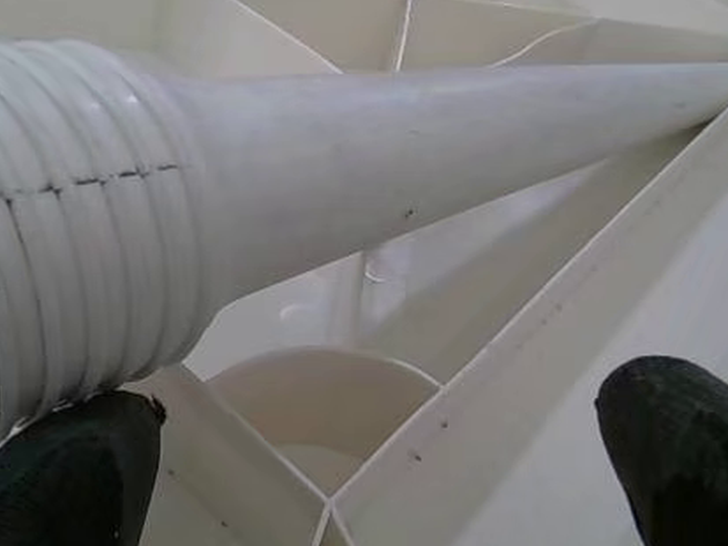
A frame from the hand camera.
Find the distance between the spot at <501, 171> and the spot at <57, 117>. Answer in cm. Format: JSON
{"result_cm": 9.3}
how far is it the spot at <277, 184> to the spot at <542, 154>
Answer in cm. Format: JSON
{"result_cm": 8.3}
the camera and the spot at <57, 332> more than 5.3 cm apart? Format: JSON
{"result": true}
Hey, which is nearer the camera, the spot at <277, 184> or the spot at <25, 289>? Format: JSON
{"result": "spot at <25, 289>"}
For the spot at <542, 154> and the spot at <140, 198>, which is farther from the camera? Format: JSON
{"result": "spot at <542, 154>"}
